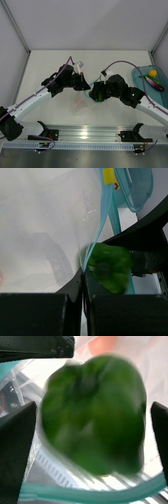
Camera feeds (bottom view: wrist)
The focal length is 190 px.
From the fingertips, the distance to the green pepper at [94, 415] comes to 1.9 centimetres.
